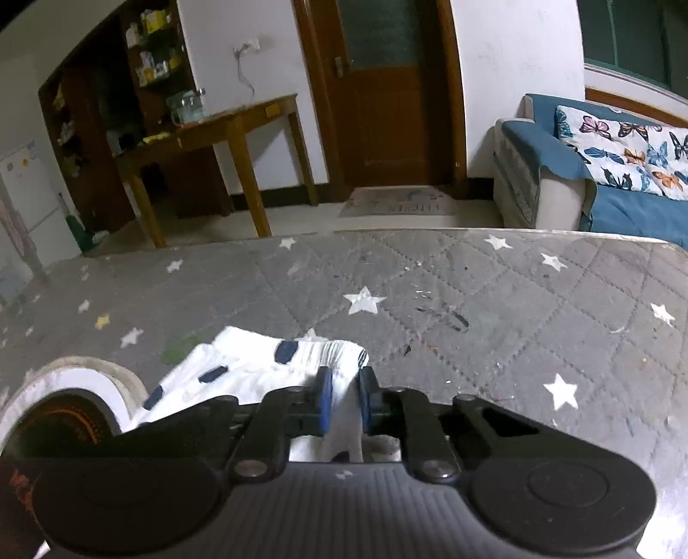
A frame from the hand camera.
I want to know how far point (235, 73) is from the camera. In meters, please. Roughly is fine. -> Roughly 1.6 meters.
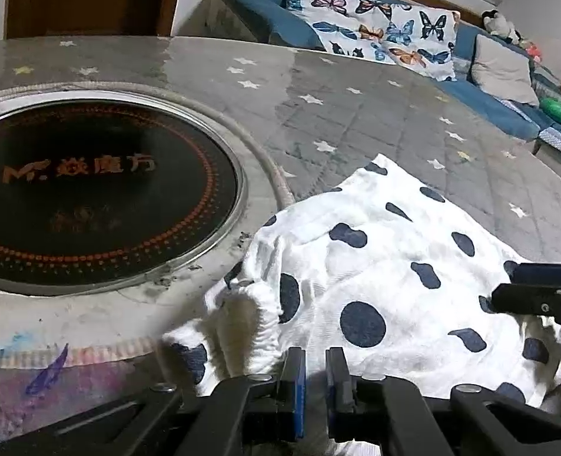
I want to know how far point (256, 95) is from the camera. In meters, please. Roughly is fine. -> Roughly 0.4 meters.
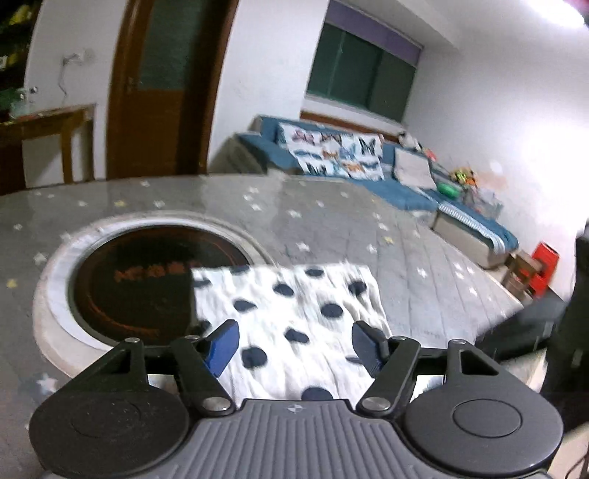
I want to know how far point (458, 296) is from the camera. In meters, please. Roughly is fine. -> Roughly 0.4 meters.
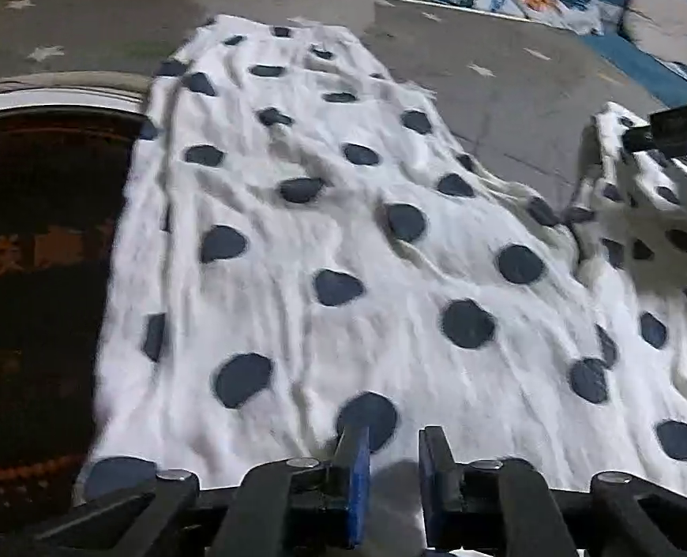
I want to know how far point (290, 48) is from the camera. In meters, please. Roughly is fine. -> Roughly 0.4 meters.
